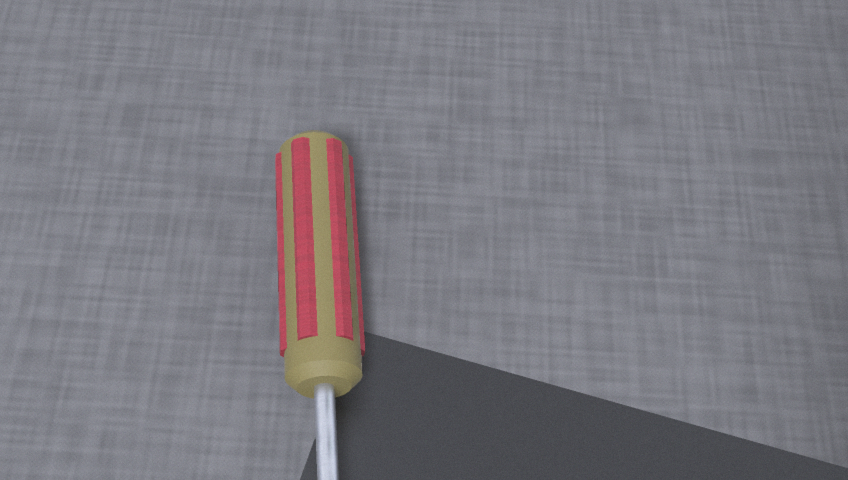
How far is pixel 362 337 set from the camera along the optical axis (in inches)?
13.09

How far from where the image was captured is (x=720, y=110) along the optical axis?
394mm

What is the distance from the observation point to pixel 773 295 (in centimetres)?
36.0

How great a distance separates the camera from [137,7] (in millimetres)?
404

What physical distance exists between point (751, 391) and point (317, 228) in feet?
0.419

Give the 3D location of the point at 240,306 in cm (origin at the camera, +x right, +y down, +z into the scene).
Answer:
(-5.2, 1.9, 34.9)

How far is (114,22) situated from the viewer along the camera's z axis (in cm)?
40.0

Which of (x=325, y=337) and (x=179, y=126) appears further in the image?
(x=179, y=126)

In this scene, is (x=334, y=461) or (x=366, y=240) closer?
(x=334, y=461)

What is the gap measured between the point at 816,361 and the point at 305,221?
0.486 ft

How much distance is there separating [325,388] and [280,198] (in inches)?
2.35

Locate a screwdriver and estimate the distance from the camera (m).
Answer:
(319,279), 0.330 m

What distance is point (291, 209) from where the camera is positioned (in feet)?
1.130

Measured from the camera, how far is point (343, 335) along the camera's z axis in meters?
0.322

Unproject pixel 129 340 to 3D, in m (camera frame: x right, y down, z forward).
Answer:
(-0.081, 0.028, 0.342)

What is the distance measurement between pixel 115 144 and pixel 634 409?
0.565 feet

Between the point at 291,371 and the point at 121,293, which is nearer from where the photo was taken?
the point at 291,371

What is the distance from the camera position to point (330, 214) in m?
0.342
